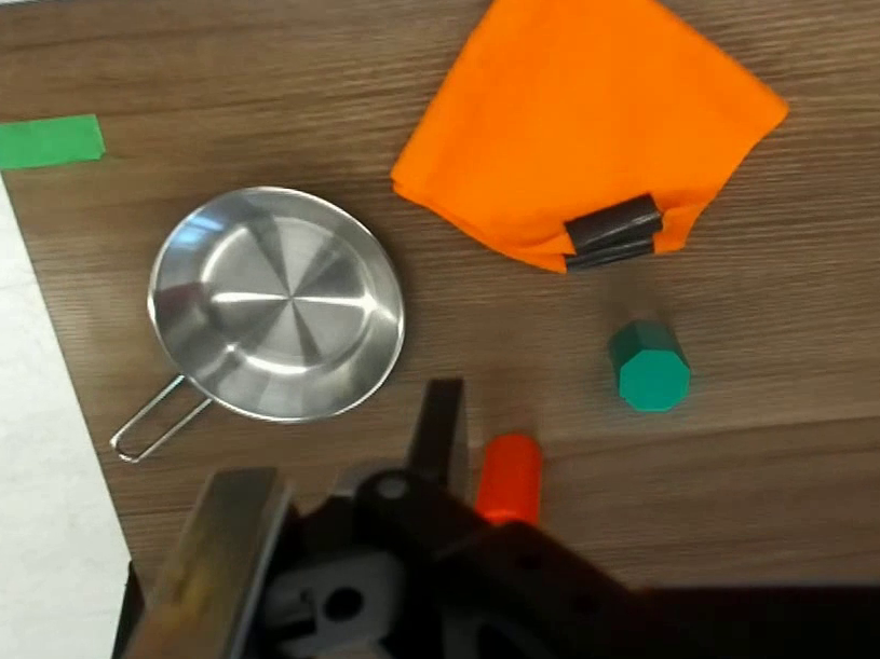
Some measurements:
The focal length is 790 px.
If y grows downward from the top of the photo, does the green block at (x=645, y=355) have a smaller y than the red squeeze bottle at (x=511, y=479)?
Answer:
yes
As a diptych made by cutting this image in two, which panel shows the green block at (x=645, y=355), right or left?
Answer:
right
From the camera's view, a person staring at the red squeeze bottle at (x=511, y=479) hears 'look at the green block at (x=645, y=355)'. Which way do they turn, right or left?
Answer:
right
